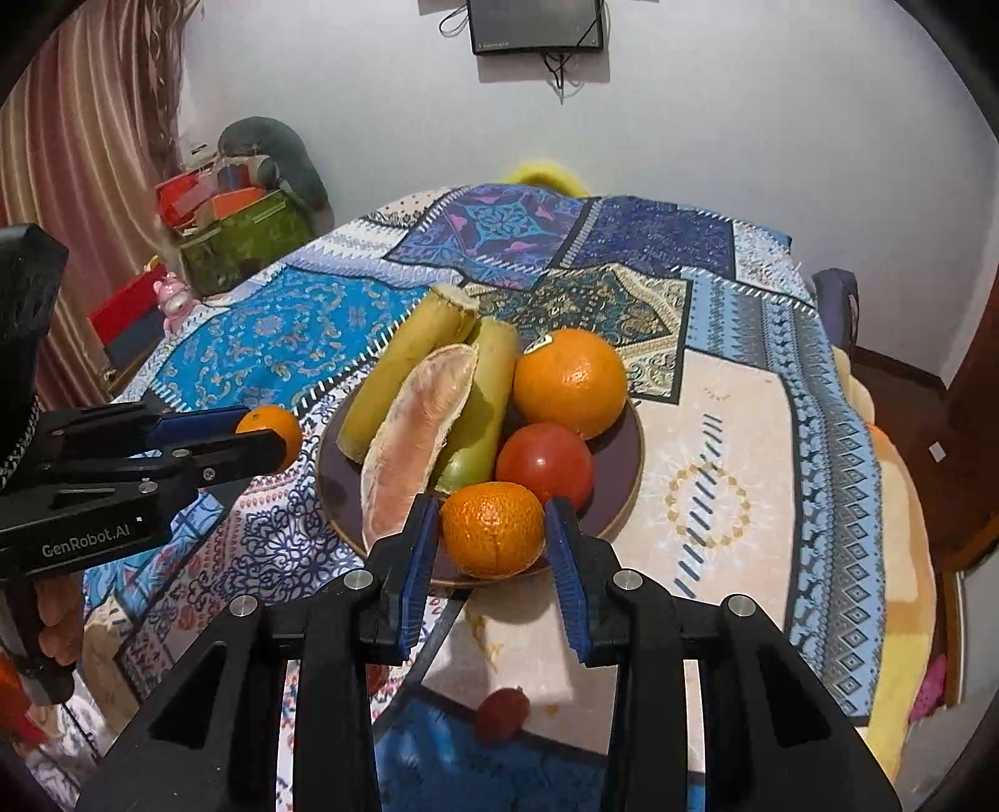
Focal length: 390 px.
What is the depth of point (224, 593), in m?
0.17
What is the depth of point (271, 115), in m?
1.06
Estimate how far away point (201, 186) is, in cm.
100.5
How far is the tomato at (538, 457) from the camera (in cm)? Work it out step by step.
Real size ~ 4.7 cm
Edges: (506, 441), (594, 486)
Apparent size = sqrt((594 - 506)**2 + (486 - 441)**2) = 99 px
Distance = focal length * real size / apparent size = 390 * 4.7 / 99 = 18.5 cm
